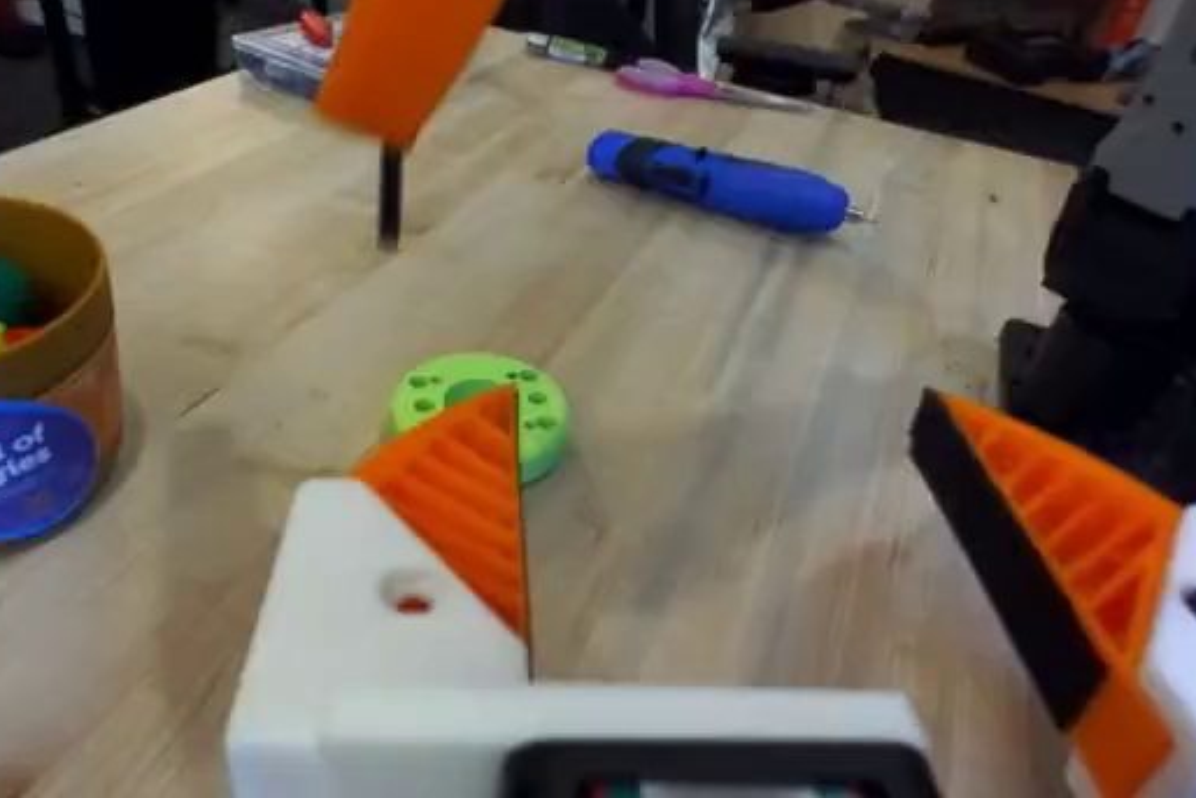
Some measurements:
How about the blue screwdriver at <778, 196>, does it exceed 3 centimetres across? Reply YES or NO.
YES.
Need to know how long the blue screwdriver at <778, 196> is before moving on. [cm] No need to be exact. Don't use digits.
Twenty-three centimetres.
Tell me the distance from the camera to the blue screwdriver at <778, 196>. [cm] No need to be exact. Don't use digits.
Sixty-three centimetres.
